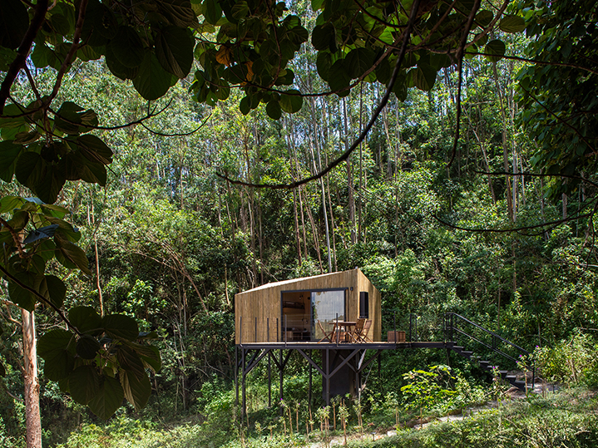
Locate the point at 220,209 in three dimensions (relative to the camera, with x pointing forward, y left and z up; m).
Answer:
(18.50, 3.20, 0.61)

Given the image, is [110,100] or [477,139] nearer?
[110,100]

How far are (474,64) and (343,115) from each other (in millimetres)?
5169

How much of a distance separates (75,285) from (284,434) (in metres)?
8.25

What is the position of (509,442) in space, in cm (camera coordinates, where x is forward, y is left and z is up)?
(512, -241, -251)

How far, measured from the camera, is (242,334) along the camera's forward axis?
36.1 feet

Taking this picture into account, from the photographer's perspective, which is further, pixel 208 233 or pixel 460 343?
pixel 208 233

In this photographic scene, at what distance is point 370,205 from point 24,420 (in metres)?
12.4

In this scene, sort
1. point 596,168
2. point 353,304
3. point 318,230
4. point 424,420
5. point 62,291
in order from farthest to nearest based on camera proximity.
1. point 318,230
2. point 353,304
3. point 424,420
4. point 596,168
5. point 62,291

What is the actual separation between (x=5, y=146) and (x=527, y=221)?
1235 centimetres

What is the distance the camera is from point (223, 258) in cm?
1585

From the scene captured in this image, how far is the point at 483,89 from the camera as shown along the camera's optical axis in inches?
619

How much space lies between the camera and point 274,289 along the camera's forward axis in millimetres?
10905

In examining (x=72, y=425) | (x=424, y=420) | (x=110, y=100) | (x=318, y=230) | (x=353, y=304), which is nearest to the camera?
(x=424, y=420)

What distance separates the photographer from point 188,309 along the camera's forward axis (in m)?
16.6

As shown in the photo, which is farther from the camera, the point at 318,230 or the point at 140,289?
the point at 318,230

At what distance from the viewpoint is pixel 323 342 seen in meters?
9.59

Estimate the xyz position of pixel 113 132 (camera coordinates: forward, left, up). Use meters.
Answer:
(13.67, 5.60, 2.76)

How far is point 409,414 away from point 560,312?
4569mm

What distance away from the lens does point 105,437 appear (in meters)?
11.5

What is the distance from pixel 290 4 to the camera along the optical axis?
48.9ft

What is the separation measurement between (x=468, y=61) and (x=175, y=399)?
16.2 m

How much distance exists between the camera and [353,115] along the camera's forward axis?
17605 mm
